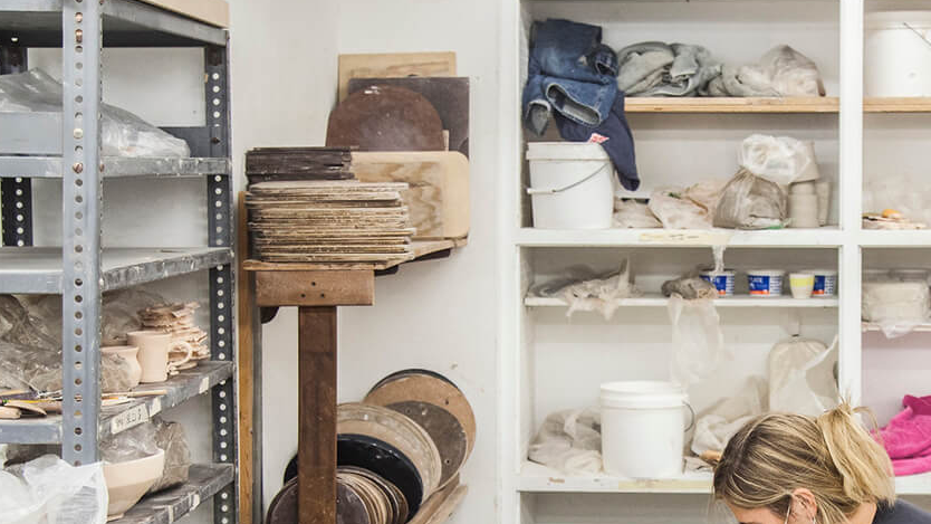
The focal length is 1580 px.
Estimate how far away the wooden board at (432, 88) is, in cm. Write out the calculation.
Endpoints: (348, 91), (470, 93)
Physical size ≈ 36.4 cm
Apparent size = √((470 − 348)² + (93 − 91)²) = 122 px
Depth = focal length × physical size ÷ apparent size = 1580 × 36.4 ÷ 122 = 471.4 cm
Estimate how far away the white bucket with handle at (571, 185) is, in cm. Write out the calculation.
Endpoints: (526, 190), (616, 190)
Physical size ≈ 27.0 cm
Apparent size = 616 − 526 = 90 px
Depth = focal length × physical size ÷ apparent size = 1580 × 27.0 ÷ 90 = 474.0 cm
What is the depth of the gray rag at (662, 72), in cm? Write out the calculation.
Endpoints: (618, 68), (721, 68)
Physical size ≈ 31.8 cm
Apparent size = 721 − 618 = 103 px
Depth = focal length × physical size ÷ apparent size = 1580 × 31.8 ÷ 103 = 487.8 cm
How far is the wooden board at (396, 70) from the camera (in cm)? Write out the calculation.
Endpoints: (337, 77), (456, 54)
Physical size ≈ 36.6 cm
Apparent size = √((456 − 337)² + (77 − 54)²) = 121 px
Depth = focal length × physical size ÷ apparent size = 1580 × 36.6 ÷ 121 = 477.9 cm
